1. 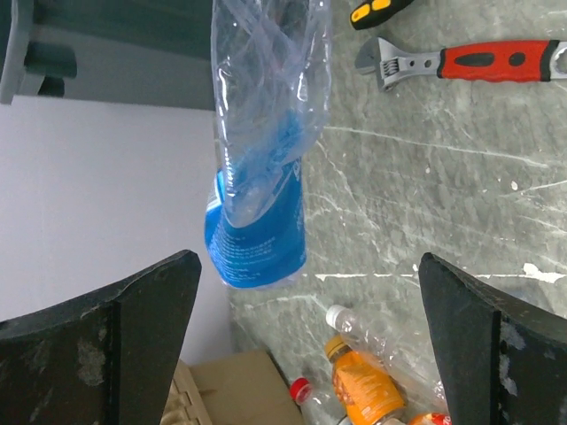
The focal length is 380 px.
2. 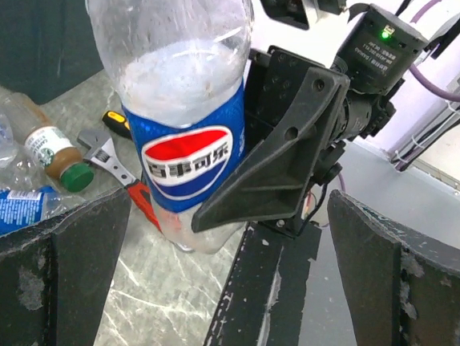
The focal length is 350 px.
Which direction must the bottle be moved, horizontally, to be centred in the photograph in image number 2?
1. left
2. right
2
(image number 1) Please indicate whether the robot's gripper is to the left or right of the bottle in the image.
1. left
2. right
1
